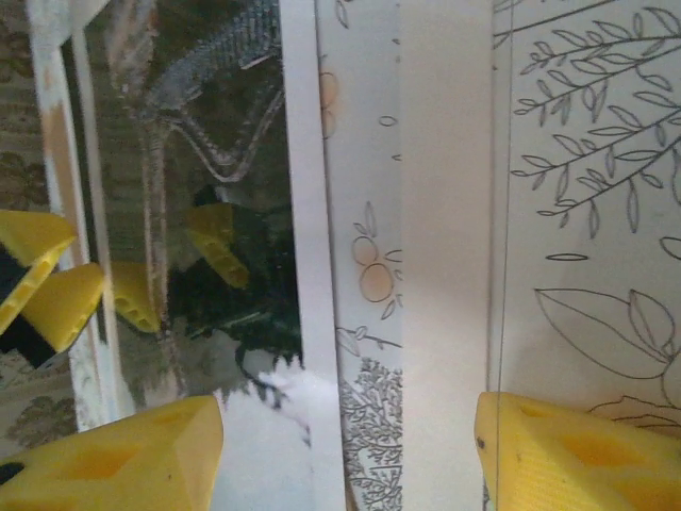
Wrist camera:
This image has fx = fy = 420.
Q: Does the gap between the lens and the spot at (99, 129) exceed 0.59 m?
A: No
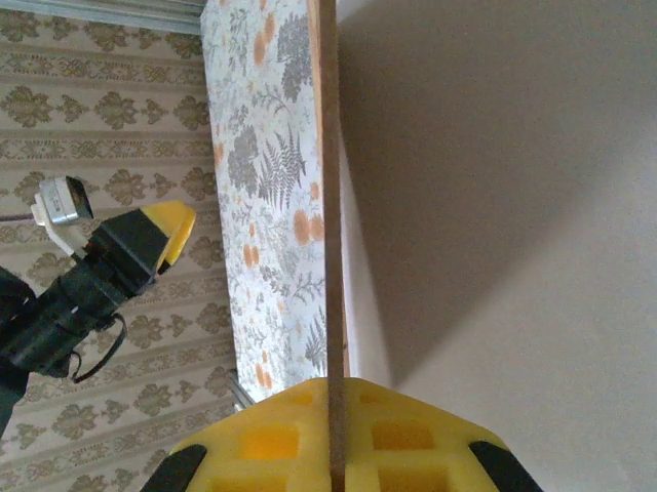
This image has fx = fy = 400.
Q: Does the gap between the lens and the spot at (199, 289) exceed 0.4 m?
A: Yes
